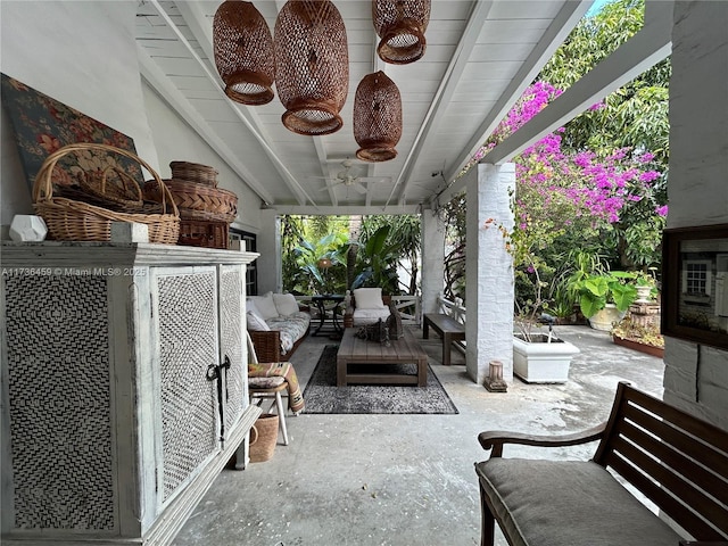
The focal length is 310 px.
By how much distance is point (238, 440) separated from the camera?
163 centimetres

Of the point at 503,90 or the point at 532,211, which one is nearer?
the point at 503,90

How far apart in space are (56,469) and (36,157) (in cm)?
110

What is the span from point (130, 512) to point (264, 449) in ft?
4.42

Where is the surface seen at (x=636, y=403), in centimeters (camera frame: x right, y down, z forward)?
(120, 57, 137)

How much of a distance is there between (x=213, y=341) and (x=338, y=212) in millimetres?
5517

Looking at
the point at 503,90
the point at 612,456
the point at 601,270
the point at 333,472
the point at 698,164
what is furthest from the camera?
the point at 601,270

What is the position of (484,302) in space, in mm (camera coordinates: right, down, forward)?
(1395, 337, 3615)

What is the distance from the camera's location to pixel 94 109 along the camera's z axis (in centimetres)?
151

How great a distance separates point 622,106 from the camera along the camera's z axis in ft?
18.3

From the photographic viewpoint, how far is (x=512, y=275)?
11.8 feet

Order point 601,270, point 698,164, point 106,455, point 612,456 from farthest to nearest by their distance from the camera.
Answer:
point 601,270 > point 612,456 > point 698,164 > point 106,455

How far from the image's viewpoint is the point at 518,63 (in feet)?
7.49

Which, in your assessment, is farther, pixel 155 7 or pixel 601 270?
pixel 601 270

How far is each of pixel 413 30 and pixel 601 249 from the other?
7671mm

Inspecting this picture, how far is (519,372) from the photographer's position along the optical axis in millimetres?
3812

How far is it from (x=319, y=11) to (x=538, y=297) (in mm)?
3792

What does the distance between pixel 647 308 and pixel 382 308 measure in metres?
4.57

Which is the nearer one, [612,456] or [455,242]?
[612,456]

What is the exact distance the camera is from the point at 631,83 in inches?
239

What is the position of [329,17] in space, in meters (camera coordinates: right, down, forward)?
(-0.12, -0.88, 1.08)

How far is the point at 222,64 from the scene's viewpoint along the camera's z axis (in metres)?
1.22

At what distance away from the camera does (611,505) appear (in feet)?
3.71
